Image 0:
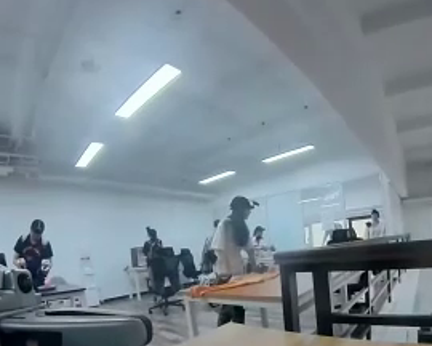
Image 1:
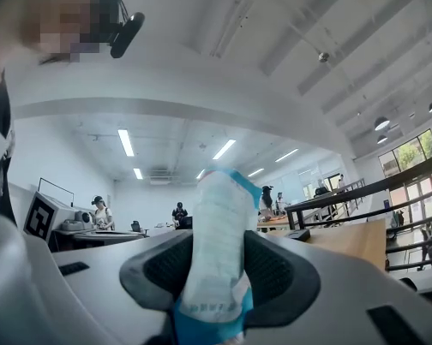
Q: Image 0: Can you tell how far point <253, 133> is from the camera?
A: 5.92m.
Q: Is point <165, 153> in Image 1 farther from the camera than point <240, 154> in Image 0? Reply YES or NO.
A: NO.
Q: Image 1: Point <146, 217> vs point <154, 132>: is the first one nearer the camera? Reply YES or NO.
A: NO.
